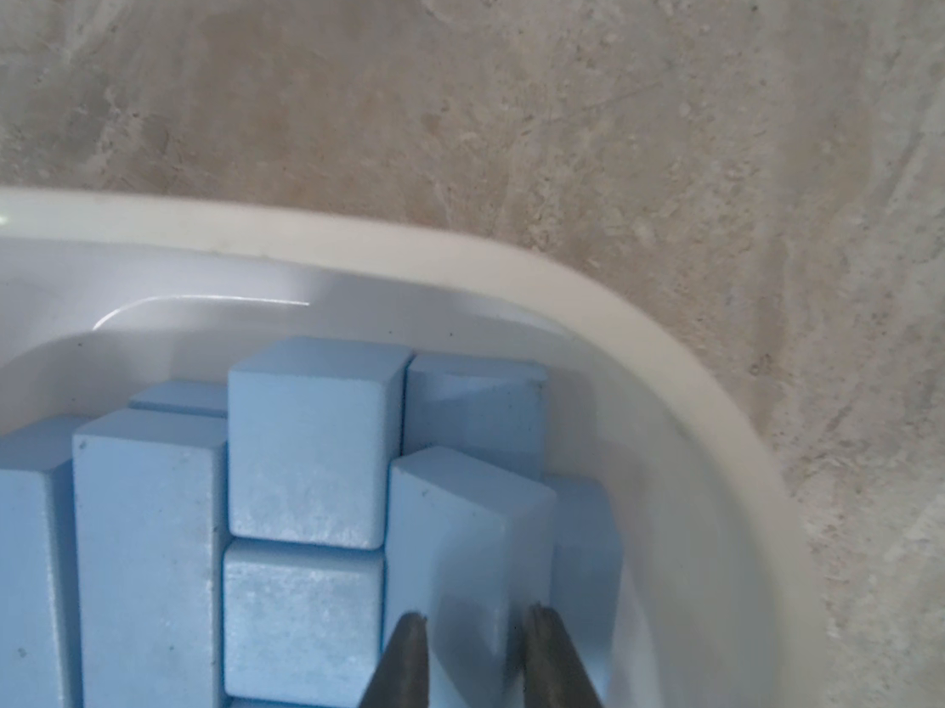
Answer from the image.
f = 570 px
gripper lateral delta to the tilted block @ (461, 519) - 0.003 m left.
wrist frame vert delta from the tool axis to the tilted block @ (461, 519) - 0.016 m up.
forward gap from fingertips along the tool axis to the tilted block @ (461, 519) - 0.009 m.
